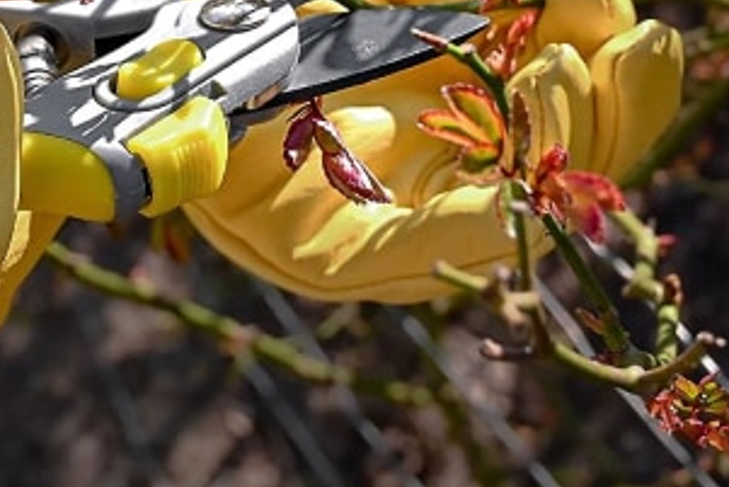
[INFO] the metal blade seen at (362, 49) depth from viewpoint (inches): 22
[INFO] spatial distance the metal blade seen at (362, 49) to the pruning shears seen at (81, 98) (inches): 3
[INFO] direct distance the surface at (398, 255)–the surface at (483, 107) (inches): 3
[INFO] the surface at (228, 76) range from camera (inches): 21
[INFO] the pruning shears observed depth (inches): 21
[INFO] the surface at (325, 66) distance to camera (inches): 22
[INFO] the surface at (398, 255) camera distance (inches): 22
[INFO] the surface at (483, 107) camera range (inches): 20
